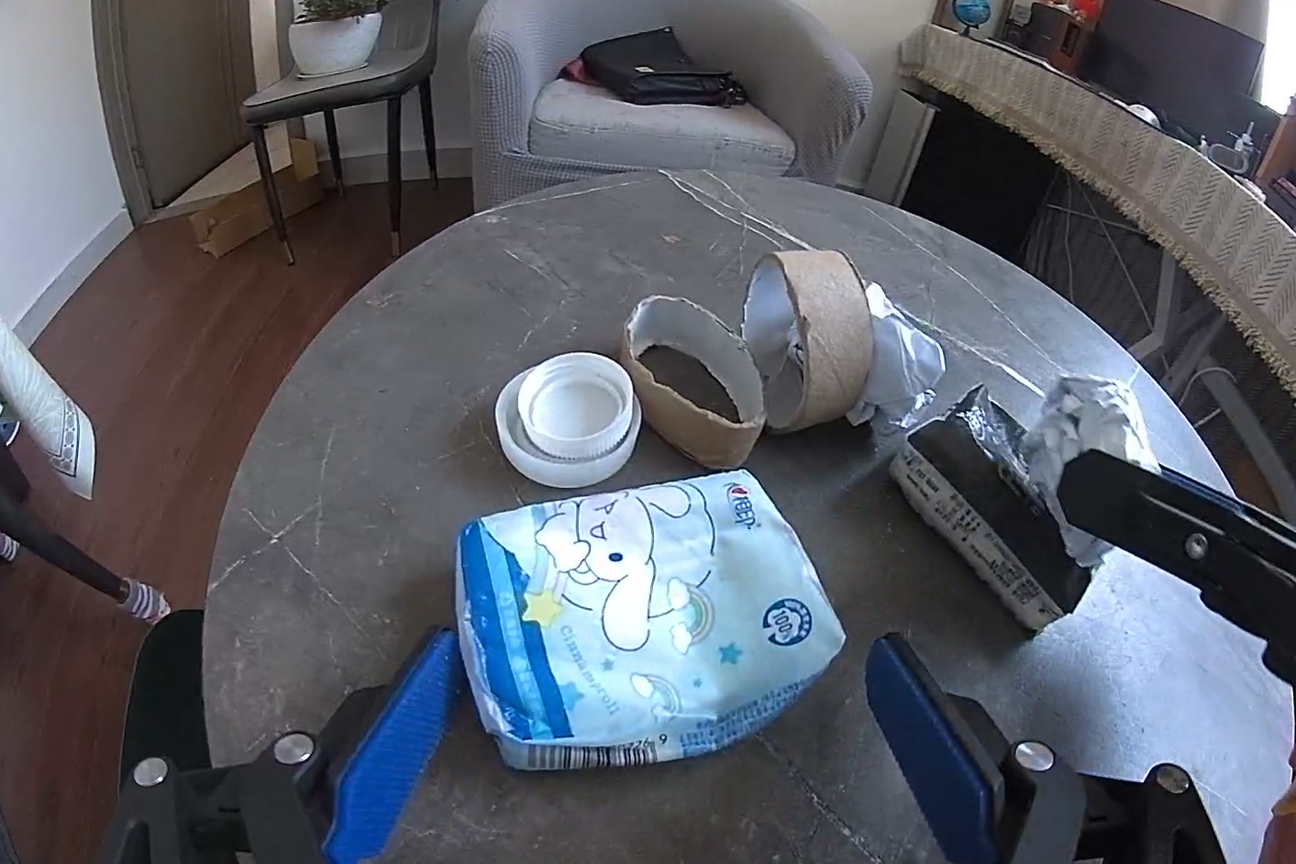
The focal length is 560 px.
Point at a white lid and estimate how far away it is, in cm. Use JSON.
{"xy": [570, 430], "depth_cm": 14.6}
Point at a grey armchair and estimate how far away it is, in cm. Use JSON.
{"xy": [662, 139], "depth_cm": 83.7}
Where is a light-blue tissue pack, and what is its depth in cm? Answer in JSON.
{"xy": [643, 609], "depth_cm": 11.5}
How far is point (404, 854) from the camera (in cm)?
8.8
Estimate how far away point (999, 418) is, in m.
0.16
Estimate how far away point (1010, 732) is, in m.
0.12
